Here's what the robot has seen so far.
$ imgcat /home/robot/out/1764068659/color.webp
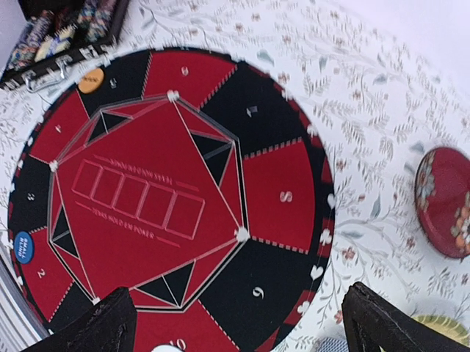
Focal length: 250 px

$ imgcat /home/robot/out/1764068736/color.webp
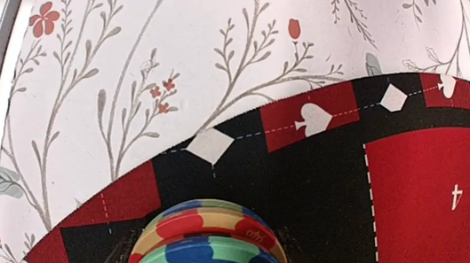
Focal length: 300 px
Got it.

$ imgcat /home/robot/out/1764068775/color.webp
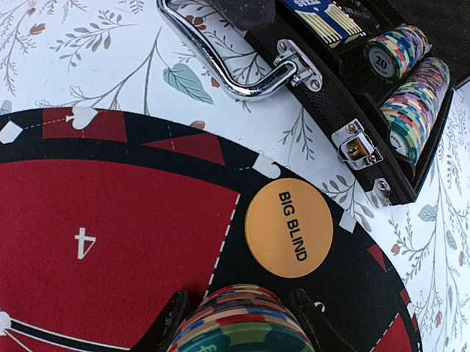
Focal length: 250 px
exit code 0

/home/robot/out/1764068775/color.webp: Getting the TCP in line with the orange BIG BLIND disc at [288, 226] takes 24 mm to the right and 15 mm up.
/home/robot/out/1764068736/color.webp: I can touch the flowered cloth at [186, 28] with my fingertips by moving 8 mm to the left, 59 mm up and 53 mm forward.
